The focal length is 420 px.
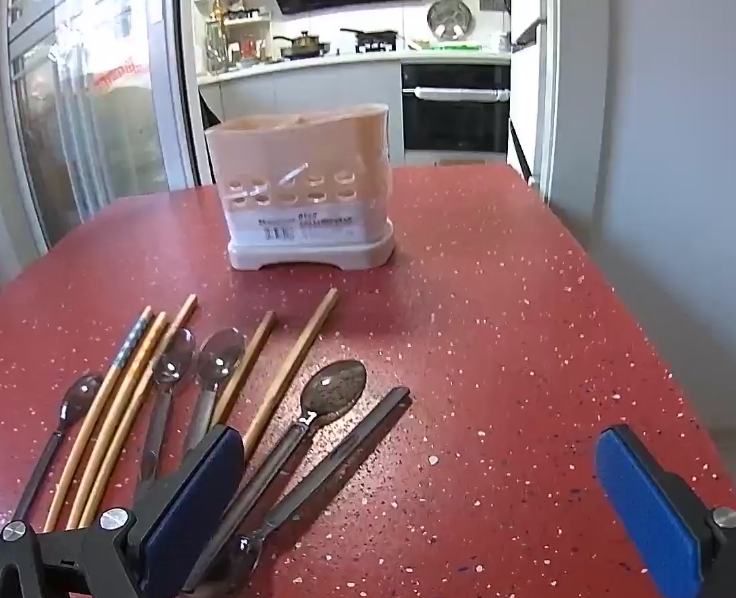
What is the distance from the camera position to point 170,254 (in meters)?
0.473

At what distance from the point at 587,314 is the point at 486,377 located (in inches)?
4.50

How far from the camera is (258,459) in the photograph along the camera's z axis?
213 mm

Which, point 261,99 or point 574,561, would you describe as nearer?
point 574,561

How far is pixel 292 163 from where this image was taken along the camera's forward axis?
0.306m

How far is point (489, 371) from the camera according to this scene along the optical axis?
0.849 feet

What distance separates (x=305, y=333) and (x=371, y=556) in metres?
0.168

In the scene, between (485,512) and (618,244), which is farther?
(618,244)

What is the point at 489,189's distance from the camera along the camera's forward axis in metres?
0.569

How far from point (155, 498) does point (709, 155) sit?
1.874 ft

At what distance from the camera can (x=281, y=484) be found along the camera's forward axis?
199 millimetres

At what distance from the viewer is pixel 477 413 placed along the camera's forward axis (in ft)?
0.753

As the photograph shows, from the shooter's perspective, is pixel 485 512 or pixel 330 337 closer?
pixel 485 512

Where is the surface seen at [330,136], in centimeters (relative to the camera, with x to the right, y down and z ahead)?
(-2.9, -11.8, 28.8)

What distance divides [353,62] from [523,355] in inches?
76.54

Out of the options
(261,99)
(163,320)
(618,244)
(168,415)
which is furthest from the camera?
(261,99)

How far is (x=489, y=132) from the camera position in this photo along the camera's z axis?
1.832 metres

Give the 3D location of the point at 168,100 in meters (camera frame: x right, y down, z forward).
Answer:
(-0.372, -0.356, 0.636)

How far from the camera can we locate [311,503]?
189 mm

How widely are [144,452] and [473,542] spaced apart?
0.625 ft

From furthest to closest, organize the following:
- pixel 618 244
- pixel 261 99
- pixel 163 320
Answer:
1. pixel 261 99
2. pixel 618 244
3. pixel 163 320

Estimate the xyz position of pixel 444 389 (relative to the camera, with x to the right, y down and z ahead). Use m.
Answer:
(0.046, 0.056, 0.249)

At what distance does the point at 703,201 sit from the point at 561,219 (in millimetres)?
199
